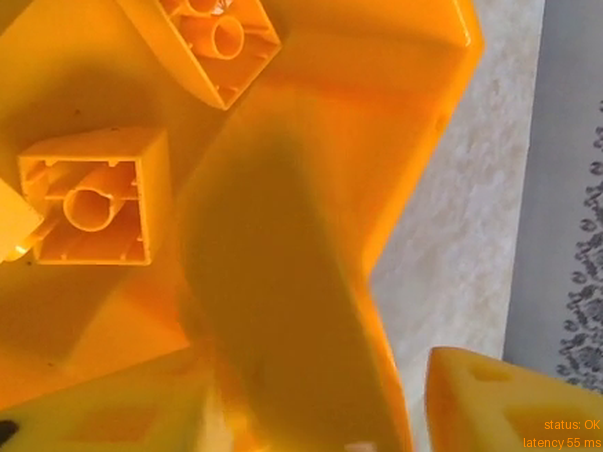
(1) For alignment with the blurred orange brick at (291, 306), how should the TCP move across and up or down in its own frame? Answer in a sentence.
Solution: Aligning the claw with the blurred orange brick at (291, 306) in the gripper's own frame takes 0.7cm to the left and 1.7cm up.
